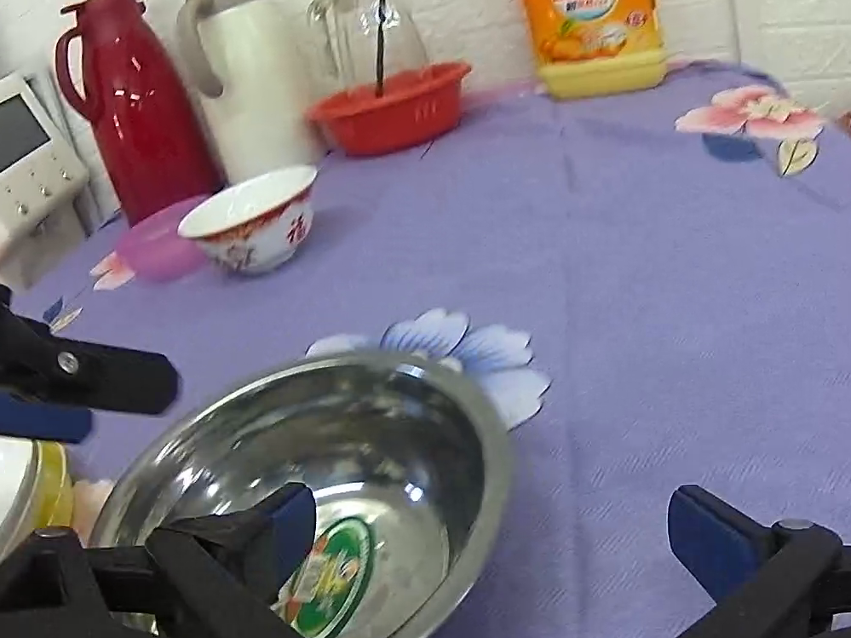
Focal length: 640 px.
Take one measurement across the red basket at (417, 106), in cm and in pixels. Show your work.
Real span ≈ 14.9 cm
Edges: (328, 135), (461, 91)
Span in the image = √((461 − 328)² + (135 − 91)²) = 140 px
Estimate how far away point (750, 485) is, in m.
0.192
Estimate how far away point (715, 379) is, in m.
0.240
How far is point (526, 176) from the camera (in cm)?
48.2
